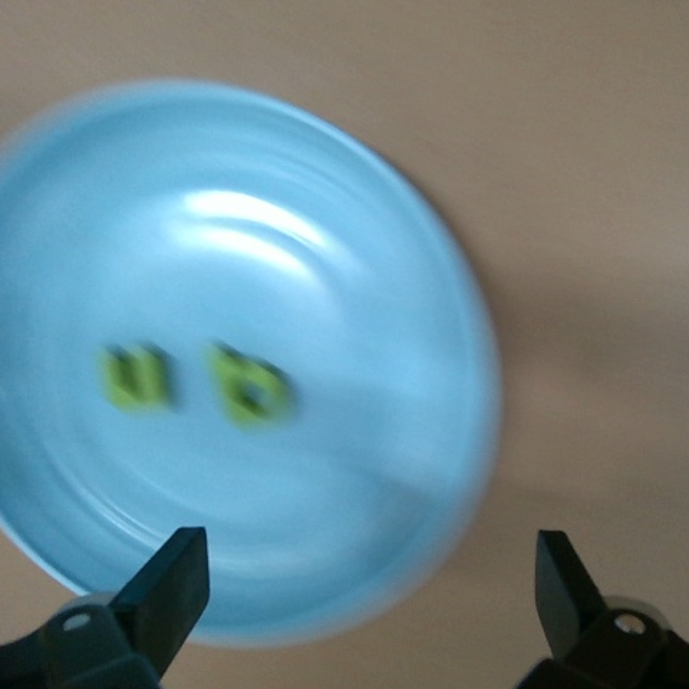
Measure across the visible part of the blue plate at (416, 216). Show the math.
Physical span: about 19.8 cm
Edges: (221, 86), (221, 642)
Apparent span = 642 - 86 = 556 px
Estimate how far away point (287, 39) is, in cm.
19.1
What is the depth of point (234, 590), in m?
0.217
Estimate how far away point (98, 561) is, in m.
0.216
